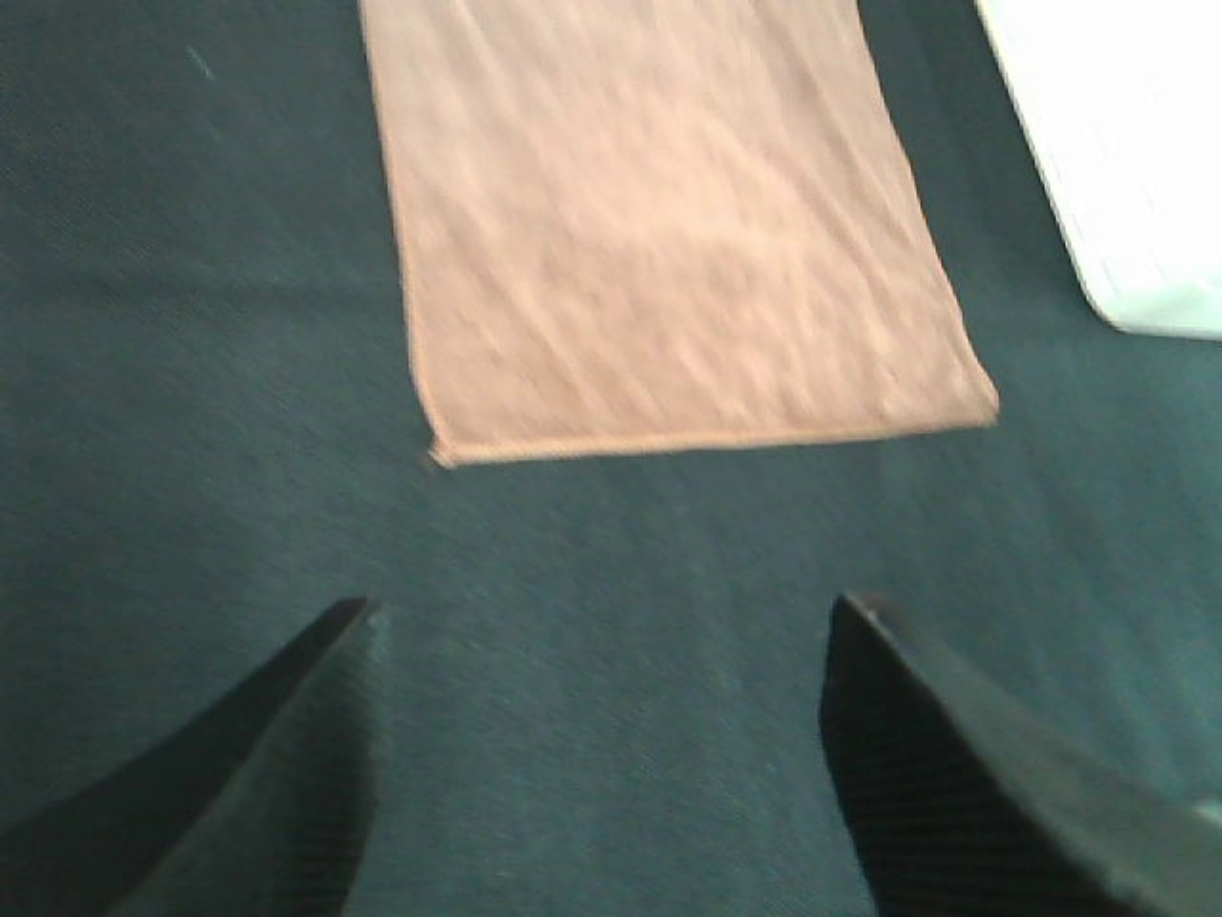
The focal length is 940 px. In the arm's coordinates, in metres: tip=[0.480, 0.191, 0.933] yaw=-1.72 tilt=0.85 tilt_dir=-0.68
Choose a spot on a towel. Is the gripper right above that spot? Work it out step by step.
Towel: pixel (650, 230)
Spot straight below the gripper: (248, 715)
Error right in the image ≈ 0.154 m
Error up in the image ≈ 0.224 m
Image right, in the arm's axes = (cos(yaw), sin(yaw)) = (cos(-1.72), sin(-1.72)) = (-0.149, -0.989)
Image up, in the arm's axes = (-sin(yaw), cos(yaw)) = (0.989, -0.149)
Move = error right × image right + error up × image up = 0.154 × (-0.149, -0.989) + 0.224 × (0.989, -0.149) = (0.199, -0.186) m
New position = tip + move = (0.480, 0.191) + (0.199, -0.186) = (0.679, 0.005) m
Distance to move = √(0.199² + (-0.186)²) = 0.272 m
Lined up (within 0.02 m)? 0.272 ≥ 0.02, so no
